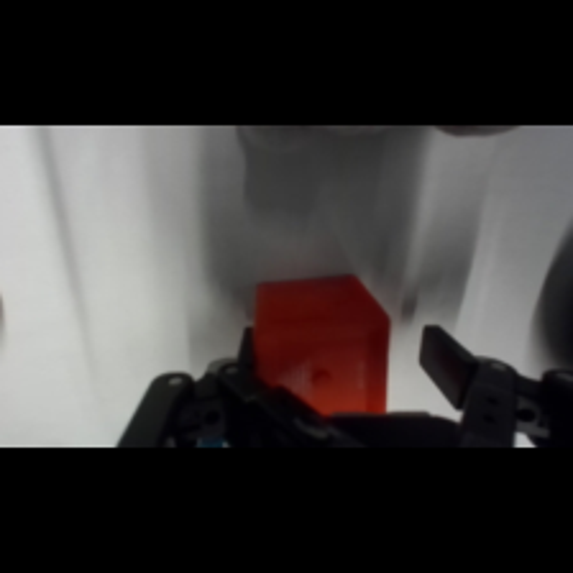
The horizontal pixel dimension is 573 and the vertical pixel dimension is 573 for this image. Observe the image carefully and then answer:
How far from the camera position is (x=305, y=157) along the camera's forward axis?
5.65 inches

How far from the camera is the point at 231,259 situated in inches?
6.30

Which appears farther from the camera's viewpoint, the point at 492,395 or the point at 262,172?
the point at 262,172

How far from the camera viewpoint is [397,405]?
0.646 ft

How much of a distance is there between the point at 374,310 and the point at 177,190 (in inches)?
4.18

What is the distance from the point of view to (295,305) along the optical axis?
0.444 feet

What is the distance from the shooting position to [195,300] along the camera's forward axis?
168 mm

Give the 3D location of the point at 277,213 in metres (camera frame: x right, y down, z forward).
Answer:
(-0.005, -0.038, 0.152)

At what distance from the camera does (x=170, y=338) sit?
17.6 centimetres

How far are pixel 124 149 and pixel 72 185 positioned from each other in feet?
0.10

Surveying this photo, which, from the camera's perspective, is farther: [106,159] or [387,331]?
[106,159]

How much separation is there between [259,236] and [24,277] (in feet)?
0.41

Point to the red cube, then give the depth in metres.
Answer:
[321,346], 0.118 metres

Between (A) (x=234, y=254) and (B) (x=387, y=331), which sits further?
(A) (x=234, y=254)

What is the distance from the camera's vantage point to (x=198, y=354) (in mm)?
180

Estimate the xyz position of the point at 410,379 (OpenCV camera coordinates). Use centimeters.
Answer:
(7.5, 5.5, 19.0)

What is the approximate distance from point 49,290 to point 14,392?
77mm

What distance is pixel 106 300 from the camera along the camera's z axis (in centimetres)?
16.6
